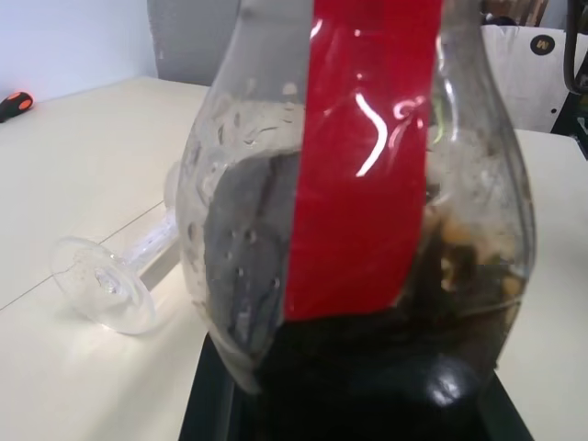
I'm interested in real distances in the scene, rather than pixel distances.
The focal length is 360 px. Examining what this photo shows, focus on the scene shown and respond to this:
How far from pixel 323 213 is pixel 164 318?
0.173 m

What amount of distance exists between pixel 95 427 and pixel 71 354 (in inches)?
2.15

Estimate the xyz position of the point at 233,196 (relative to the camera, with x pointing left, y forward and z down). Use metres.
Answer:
(0.021, 0.127, -0.009)

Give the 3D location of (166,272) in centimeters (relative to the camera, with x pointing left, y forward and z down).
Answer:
(9.5, 26.6, 3.8)

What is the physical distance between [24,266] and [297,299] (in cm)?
27.9

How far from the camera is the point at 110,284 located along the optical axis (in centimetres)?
21.2

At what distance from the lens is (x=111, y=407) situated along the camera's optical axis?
182 mm

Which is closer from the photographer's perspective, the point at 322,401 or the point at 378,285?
the point at 322,401

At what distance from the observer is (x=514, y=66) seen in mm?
921

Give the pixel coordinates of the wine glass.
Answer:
[104,280]

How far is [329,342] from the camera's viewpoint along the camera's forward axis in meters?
0.066

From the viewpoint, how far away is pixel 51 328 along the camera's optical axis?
22.5cm

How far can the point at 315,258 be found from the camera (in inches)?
3.58

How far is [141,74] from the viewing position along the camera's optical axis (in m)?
0.795

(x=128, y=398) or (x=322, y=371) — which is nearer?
(x=322, y=371)

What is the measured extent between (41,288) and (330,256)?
0.252 meters

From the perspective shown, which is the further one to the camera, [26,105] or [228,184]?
[26,105]

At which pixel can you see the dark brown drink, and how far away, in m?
[386,368], 0.064 m

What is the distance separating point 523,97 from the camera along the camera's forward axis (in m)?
0.946
